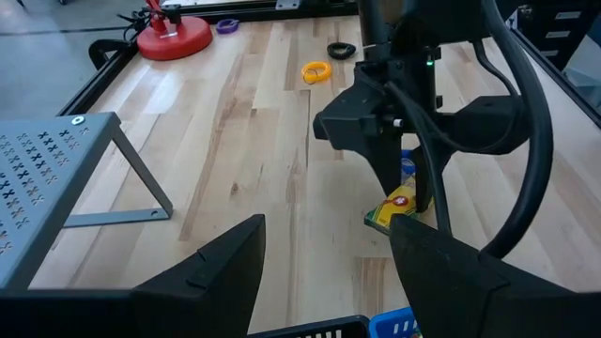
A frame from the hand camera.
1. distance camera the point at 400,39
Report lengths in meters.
0.22
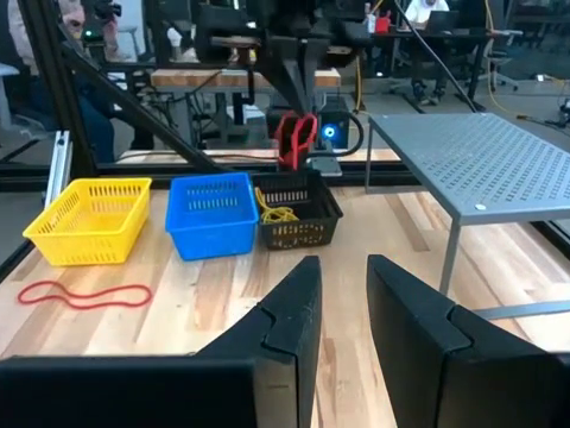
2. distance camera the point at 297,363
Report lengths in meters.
0.06
